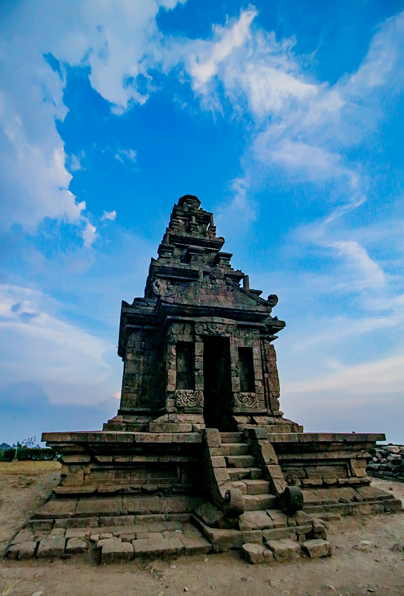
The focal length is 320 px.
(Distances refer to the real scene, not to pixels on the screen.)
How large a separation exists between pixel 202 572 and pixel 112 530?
2.11 metres

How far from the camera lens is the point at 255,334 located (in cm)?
1124

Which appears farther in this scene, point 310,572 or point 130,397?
point 130,397

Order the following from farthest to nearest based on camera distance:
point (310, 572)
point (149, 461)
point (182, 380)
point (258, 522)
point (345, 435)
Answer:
1. point (182, 380)
2. point (345, 435)
3. point (149, 461)
4. point (258, 522)
5. point (310, 572)

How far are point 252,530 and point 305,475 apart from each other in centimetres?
312

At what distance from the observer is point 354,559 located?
5.20 meters

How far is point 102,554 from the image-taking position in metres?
5.02

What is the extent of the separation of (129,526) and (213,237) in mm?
13544

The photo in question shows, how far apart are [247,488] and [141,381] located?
18.9 feet

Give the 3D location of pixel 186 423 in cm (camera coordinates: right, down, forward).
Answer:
(-42, 343, 874)

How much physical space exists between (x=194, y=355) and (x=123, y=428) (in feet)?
9.73

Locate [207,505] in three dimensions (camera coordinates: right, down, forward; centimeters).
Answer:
(11, 424, 655)

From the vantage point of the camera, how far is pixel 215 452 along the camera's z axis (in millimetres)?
7234

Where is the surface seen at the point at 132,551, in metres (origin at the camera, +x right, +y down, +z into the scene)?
(-1.11, 4.04, 5.12)

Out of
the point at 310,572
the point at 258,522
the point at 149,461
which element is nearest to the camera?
the point at 310,572

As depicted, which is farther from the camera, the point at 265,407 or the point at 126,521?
the point at 265,407

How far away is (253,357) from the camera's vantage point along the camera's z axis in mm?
10820

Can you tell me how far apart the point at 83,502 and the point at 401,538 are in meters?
6.30

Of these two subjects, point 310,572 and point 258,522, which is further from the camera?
point 258,522

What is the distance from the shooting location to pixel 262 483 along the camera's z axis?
21.9ft

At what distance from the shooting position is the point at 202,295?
36.1 ft

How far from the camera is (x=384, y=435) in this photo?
920 cm

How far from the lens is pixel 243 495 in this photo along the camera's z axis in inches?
253
